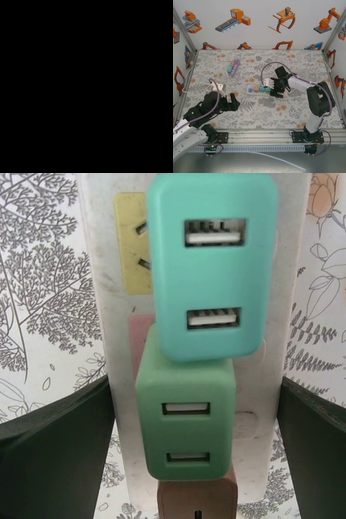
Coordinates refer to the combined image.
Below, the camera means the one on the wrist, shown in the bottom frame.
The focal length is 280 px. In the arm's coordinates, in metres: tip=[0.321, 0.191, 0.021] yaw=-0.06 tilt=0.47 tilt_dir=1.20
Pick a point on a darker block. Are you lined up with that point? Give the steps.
Darker block: pixel (197, 504)
Spot straight below the gripper: (196, 381)
Gap right in the picture ≈ -0.008 m
Gap up in the picture ≈ -0.018 m
Picture right, in the arm's axes = (cos(yaw), sin(yaw)) = (cos(-0.06), sin(-0.06)) = (0.998, -0.060)
Picture up, in the arm's axes = (-sin(yaw), cos(yaw)) = (0.060, 0.998)
Move = gap right × picture right + gap up × picture up = -0.008 × (0.998, -0.060) + (-0.018) × (0.060, 0.998) = (-0.009, -0.017) m
New position = tip + move = (0.321, 0.191) + (-0.009, -0.017) = (0.312, 0.174) m
Length of the move = √((-0.009)² + (-0.017)²) = 0.019 m
Lined up (within 0.02 m)? 0.019 < 0.02, so yes
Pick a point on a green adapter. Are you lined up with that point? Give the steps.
Green adapter: pixel (185, 425)
Spot straight below the gripper: (196, 381)
Gap right in the picture ≈ -0.011 m
Gap up in the picture ≈ 0.024 m, after correcting for the viewing angle (in raw pixels, the point is below the landing spot)
Picture right, in the arm's axes = (cos(yaw), sin(yaw)) = (cos(-0.06), sin(-0.06)) = (0.998, -0.060)
Picture up, in the arm's axes = (-sin(yaw), cos(yaw)) = (0.060, 0.998)
Move = gap right × picture right + gap up × picture up = -0.011 × (0.998, -0.060) + 0.024 × (0.060, 0.998) = (-0.010, 0.025) m
New position = tip + move = (0.321, 0.191) + (-0.010, 0.025) = (0.311, 0.216) m
Length of the move = √((-0.010)² + 0.025²) = 0.027 m
Lined up (within 0.02 m)? 0.027 ≥ 0.02, so no
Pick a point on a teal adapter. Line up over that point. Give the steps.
Teal adapter: pixel (213, 267)
Spot straight below the gripper: (196, 381)
Gap right in the picture ≈ -0.005 m, after correcting for the viewing angle (in raw pixels, the point is right of the landing spot)
Gap up in the picture ≈ 0.069 m
Picture right, in the arm's axes = (cos(yaw), sin(yaw)) = (cos(-0.06), sin(-0.06)) = (0.998, -0.060)
Picture up, in the arm's axes = (-sin(yaw), cos(yaw)) = (0.060, 0.998)
Move = gap right × picture right + gap up × picture up = -0.005 × (0.998, -0.060) + 0.069 × (0.060, 0.998) = (-0.001, 0.069) m
New position = tip + move = (0.321, 0.191) + (-0.001, 0.069) = (0.320, 0.260) m
Length of the move = √((-0.001)² + 0.069²) = 0.069 m
Lined up before the move (within 0.02 m)? 0.069 ≥ 0.02, so no
